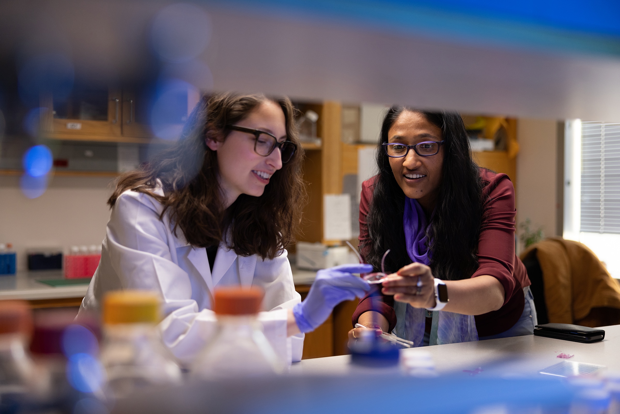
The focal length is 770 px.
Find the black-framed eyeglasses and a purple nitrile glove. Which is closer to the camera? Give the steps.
Black-framed eyeglasses: at (268, 143), depth ≈ 164.2 cm
Purple nitrile glove: at (330, 294), depth ≈ 137.7 cm
Compare the depths: 137.7 < 164.2
Answer: purple nitrile glove
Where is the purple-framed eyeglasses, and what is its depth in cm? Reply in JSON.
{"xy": [417, 148], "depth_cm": 185.3}
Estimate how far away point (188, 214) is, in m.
1.592
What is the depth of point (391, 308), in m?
1.865
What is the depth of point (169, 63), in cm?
93.4
